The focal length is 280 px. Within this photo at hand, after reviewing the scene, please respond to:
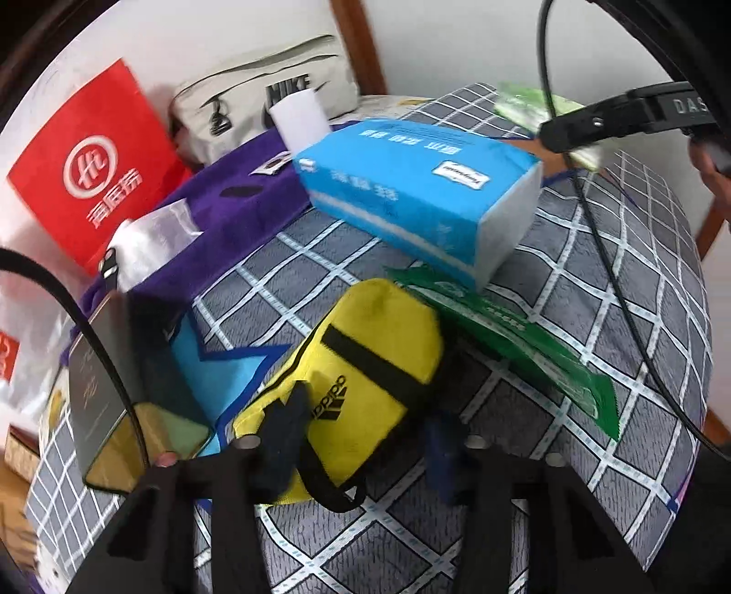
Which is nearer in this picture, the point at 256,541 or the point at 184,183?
the point at 256,541

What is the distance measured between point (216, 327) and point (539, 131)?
0.237 meters

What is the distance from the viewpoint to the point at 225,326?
0.582 feet

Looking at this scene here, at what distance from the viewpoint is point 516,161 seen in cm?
12.1

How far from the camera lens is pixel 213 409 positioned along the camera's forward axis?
0.477 feet

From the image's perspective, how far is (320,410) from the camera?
0.103m

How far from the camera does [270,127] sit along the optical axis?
1.074ft

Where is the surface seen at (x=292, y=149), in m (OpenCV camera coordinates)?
(-0.074, -0.182, 0.258)

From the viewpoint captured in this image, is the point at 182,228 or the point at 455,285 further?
the point at 182,228

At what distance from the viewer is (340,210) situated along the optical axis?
19.8cm

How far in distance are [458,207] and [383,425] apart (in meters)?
0.094

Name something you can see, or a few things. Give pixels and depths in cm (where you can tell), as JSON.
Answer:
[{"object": "blue tissue pack", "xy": [421, 192], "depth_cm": 12.1}, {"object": "dark box", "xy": [101, 389]}, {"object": "dark green packet", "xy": [516, 347], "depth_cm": 9.9}]

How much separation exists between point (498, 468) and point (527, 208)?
0.472 ft

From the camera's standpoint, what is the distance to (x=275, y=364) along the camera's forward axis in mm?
153

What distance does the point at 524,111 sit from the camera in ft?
0.348

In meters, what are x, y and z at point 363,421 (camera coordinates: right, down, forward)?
(0.001, 0.037, 0.096)

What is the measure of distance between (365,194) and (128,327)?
16.6cm

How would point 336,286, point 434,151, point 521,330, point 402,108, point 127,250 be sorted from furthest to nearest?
point 402,108 > point 127,250 > point 336,286 > point 434,151 > point 521,330
